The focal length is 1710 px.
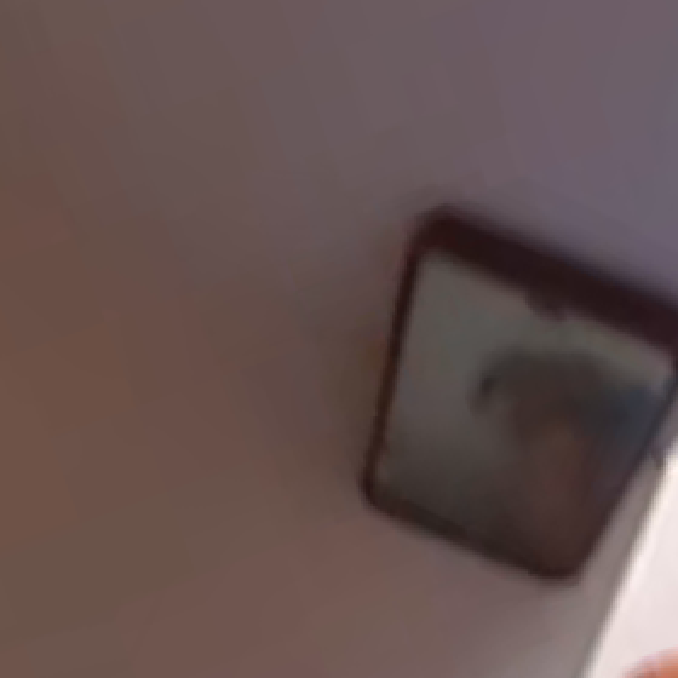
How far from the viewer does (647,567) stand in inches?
54.21

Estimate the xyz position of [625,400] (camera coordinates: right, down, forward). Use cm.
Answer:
(7.6, 1.6, 45.1)

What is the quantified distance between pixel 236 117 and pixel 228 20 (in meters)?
0.03

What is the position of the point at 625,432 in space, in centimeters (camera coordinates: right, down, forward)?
(7.8, 2.5, 46.4)

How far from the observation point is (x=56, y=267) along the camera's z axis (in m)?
0.85

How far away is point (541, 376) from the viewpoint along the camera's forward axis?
464mm

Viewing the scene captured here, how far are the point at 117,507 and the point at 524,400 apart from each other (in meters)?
0.43

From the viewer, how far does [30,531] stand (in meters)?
0.85

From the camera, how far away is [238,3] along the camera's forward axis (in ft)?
1.83

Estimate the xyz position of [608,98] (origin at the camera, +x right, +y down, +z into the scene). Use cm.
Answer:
(8.3, -7.4, 52.3)

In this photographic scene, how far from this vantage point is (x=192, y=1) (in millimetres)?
565

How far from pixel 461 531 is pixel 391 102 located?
0.14m

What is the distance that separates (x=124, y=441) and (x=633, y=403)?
18.07 inches

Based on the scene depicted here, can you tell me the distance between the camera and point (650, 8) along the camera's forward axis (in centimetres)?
50.8

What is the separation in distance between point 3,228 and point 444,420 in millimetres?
401

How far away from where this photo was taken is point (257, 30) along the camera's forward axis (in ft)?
1.84

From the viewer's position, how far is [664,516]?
1.38 m
